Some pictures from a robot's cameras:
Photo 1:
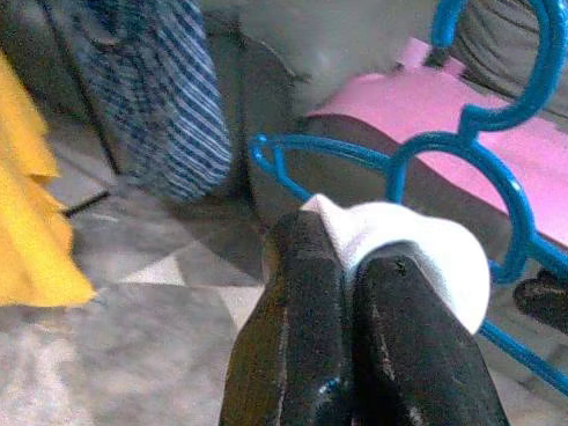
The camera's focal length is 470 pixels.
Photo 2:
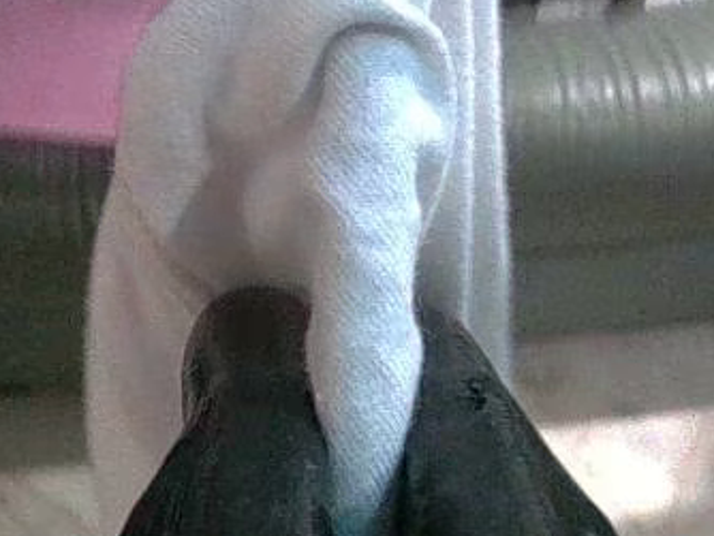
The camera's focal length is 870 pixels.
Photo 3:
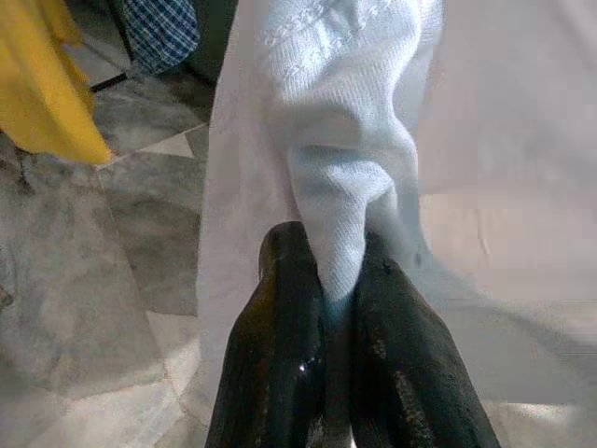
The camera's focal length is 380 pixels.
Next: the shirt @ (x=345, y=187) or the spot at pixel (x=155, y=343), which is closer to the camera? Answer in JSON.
{"value": "shirt @ (x=345, y=187)"}

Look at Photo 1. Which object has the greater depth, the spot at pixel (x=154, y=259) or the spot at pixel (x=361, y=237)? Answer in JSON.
{"value": "spot at pixel (x=154, y=259)"}

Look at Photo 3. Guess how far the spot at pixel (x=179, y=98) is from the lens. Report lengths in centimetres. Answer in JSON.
{"value_cm": 103.3}

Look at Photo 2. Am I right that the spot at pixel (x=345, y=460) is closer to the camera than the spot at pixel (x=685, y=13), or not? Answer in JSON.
{"value": true}

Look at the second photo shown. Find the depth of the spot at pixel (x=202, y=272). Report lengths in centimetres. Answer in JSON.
{"value_cm": 9.1}

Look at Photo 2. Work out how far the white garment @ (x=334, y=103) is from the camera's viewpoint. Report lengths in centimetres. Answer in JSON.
{"value_cm": 7.2}

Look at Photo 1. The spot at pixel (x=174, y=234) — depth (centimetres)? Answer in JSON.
{"value_cm": 106.4}

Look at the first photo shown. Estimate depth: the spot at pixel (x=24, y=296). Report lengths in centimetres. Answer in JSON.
{"value_cm": 68.9}

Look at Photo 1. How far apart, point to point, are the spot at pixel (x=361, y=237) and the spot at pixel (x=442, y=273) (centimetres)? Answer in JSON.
{"value_cm": 1.9}

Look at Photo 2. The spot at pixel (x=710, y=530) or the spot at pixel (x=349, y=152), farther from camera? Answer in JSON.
{"value": "spot at pixel (x=710, y=530)"}

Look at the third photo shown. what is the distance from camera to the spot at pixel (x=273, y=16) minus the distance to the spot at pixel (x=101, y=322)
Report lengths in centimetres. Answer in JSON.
{"value_cm": -60.7}

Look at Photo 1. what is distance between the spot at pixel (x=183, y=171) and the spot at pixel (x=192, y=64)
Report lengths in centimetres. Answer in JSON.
{"value_cm": 15.0}

